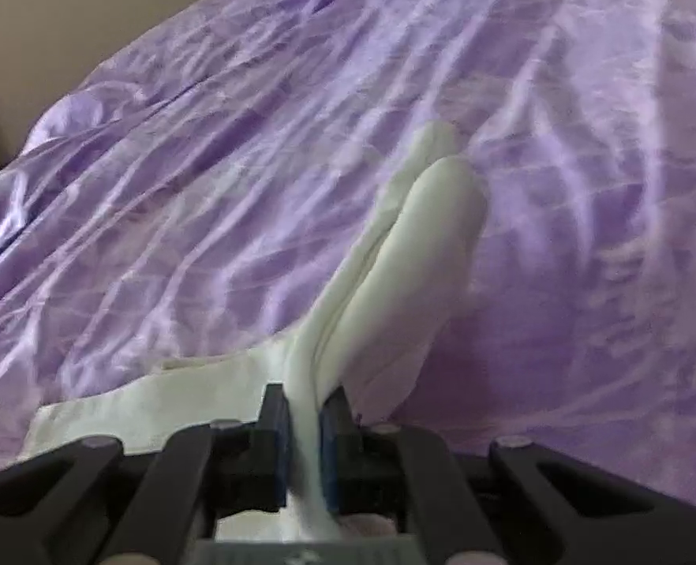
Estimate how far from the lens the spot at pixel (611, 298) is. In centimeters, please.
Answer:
31.8 centimetres or so.
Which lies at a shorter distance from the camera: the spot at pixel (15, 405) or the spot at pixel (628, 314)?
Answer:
the spot at pixel (628, 314)
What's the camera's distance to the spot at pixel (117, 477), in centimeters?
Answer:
Close to 8.1 centimetres.
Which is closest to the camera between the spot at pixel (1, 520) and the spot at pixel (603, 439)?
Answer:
Closer: the spot at pixel (1, 520)
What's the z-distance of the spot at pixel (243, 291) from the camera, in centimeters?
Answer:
The camera is 46.6 centimetres from the spot at pixel (243, 291).
